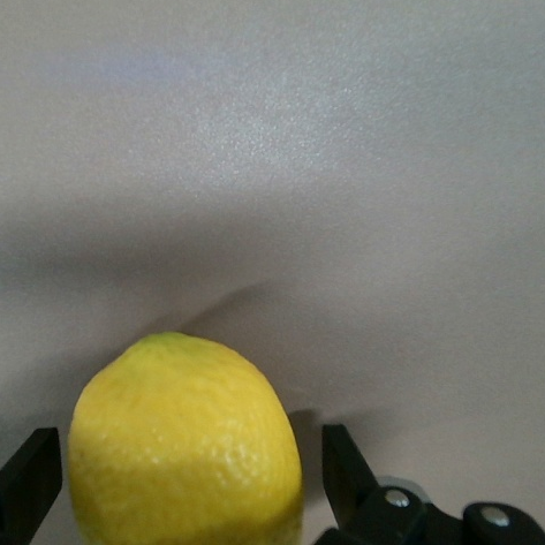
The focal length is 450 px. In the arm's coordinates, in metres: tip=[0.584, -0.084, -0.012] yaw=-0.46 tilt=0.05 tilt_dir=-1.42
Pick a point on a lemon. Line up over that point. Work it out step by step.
Lemon: pixel (184, 452)
Going straight down, the gripper lands at: (192, 432)
Gap right in the image ~ 0.000 m
Gap up in the image ~ 0.025 m (measured in the arm's xy plane; from this camera angle, the point appears below the landing spot)
Image right, in the arm's axes = (cos(yaw), sin(yaw)) = (cos(-0.46), sin(-0.46)) = (0.896, -0.444)
Image up, in the arm's axes = (-sin(yaw), cos(yaw)) = (0.444, 0.896)
Move = gap right * image right + gap up * image up = 0.000 * (0.896, -0.444) + 0.025 * (0.444, 0.896) = (0.011, 0.022) m
Goal = tip + move = (0.584, -0.084) + (0.011, 0.022) = (0.595, -0.062) m
Distance to move = sqrt(0.011**2 + 0.022**2) = 0.025 m
Lined up before moving (within 0.02 m)? 0.025 >= 0.02, so no
